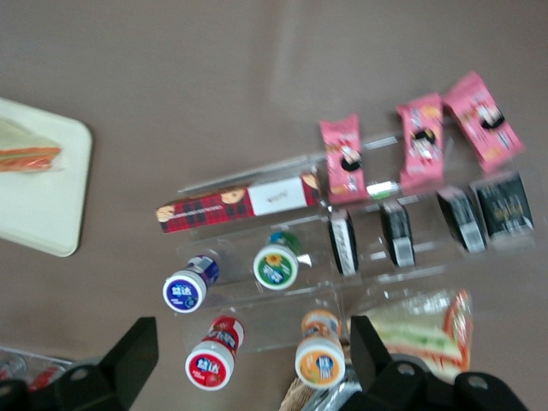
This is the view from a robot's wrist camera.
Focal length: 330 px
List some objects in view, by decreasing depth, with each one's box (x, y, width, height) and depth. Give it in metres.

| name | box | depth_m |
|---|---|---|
| clear plastic organizer tray | [0, 347, 72, 37] | 0.703 |
| white plastic tray | [0, 98, 92, 159] | 0.640 |
| wrapped sandwich | [0, 118, 61, 53] | 0.590 |
| clear plastic organizer tray | [348, 167, 200, 116] | 0.544 |
| clear plastic organizer tray | [177, 215, 184, 96] | 0.543 |
| pink snack packet | [319, 113, 49, 91] | 0.472 |
| red plaid cookie box | [156, 174, 163, 59] | 0.459 |
| pink snack packet | [396, 93, 48, 96] | 0.451 |
| pink snack packet | [444, 72, 81, 100] | 0.439 |
| black snack package | [329, 210, 30, 66] | 0.418 |
| black snack package | [380, 201, 35, 66] | 0.404 |
| black snack package | [471, 171, 62, 67] | 0.403 |
| black snack package | [437, 187, 49, 66] | 0.392 |
| wrapped sandwich | [364, 289, 108, 94] | 0.324 |

